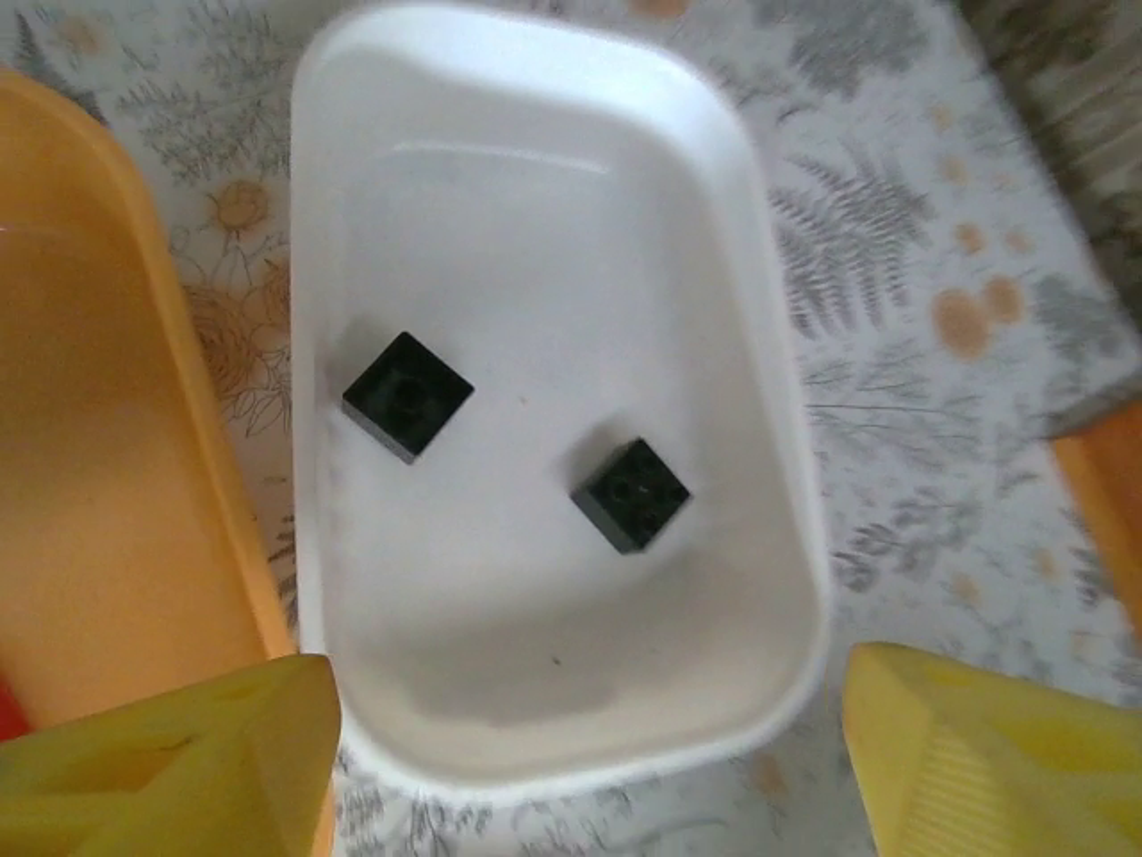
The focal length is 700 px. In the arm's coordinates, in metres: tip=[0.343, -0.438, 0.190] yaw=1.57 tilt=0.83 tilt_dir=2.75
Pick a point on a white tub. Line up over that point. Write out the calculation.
White tub: at (771, 268)
Going straight down, the gripper lands at: (413, 662)
Error right in the picture ≈ 0.110 m
Error up in the picture ≈ 0.133 m
Picture right, in the arm's axes = (cos(yaw), sin(yaw)) = (cos(1.57), sin(1.57)) = (0.001, 1.000)
Picture up, in the arm's axes = (-sin(yaw), cos(yaw)) = (-1.000, 0.001)
Move = error right · picture right + error up · picture up = 0.110 · (0.001, 1.000) + 0.133 · (-1.000, 0.001) = (-0.133, 0.110) m
New position = tip + move = (0.343, -0.438) + (-0.133, 0.110) = (0.210, -0.328) m
Distance to move = √((-0.133)² + 0.110²) = 0.173 m
Already lined up (within 0.02 m)? 0.173 ≥ 0.02, so no
